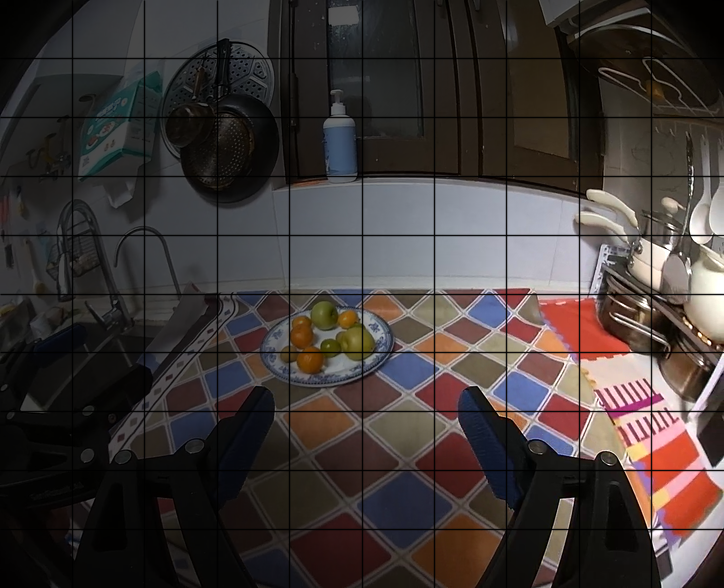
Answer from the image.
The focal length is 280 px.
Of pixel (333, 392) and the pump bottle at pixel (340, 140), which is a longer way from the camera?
the pump bottle at pixel (340, 140)
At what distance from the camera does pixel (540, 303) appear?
21.0 inches
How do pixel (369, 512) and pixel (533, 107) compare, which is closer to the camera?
pixel (369, 512)
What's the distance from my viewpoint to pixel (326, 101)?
17.7 inches
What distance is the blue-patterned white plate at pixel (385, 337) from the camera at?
18.0 inches
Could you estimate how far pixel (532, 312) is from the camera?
19.8 inches
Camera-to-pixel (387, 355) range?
16.3 inches
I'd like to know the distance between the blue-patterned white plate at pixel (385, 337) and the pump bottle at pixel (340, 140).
14.3 inches
